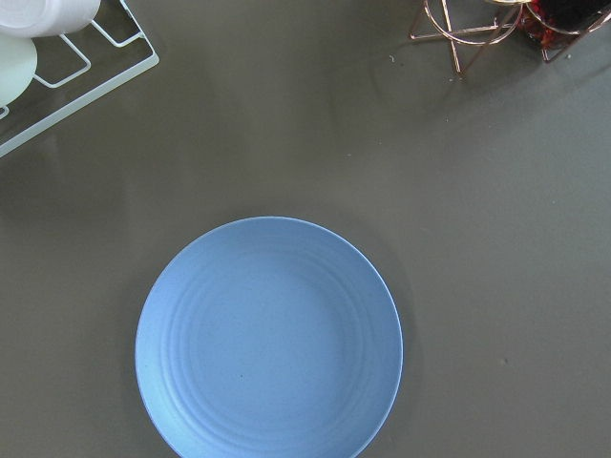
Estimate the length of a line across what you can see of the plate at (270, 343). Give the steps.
True size: about 22.5 cm
Edges: (136, 337), (401, 337)
Size in pixels = 401 - 136 = 265 px
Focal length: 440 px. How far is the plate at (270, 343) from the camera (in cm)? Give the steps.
Distance from the camera = focal length * true size / size in pixels = 440 * 22.5 / 265 = 37.4 cm
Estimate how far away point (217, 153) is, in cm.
41.9
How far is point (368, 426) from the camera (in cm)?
37.5
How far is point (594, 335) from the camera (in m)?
0.405
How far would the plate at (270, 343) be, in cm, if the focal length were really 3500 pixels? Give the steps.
Distance from the camera = focal length * true size / size in pixels = 3500 * 22.5 / 265 = 297.2 cm
